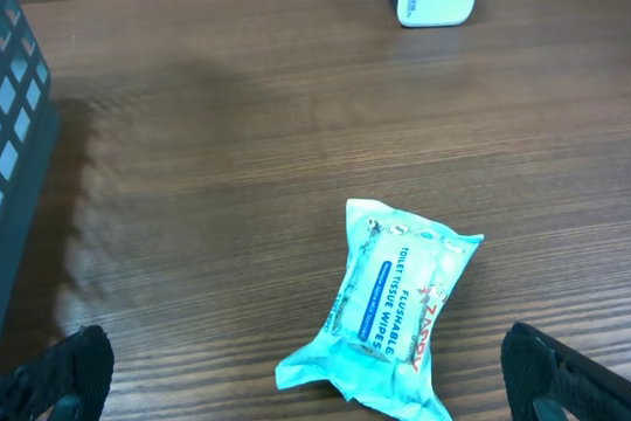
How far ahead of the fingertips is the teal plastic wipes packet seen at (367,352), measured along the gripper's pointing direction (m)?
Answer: 0.055 m
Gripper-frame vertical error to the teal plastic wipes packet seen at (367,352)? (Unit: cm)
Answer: Down 6.0 cm
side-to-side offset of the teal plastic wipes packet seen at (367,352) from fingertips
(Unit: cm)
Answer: Right 2.7 cm
